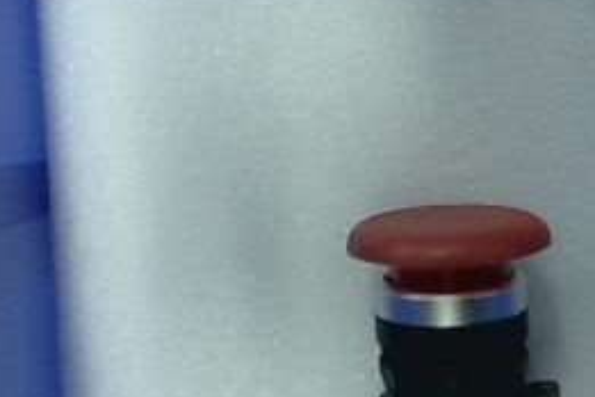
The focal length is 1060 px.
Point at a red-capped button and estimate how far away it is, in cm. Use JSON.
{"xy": [441, 247], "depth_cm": 18.5}
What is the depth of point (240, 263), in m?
0.222
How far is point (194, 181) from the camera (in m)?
0.221
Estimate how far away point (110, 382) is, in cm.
22.4
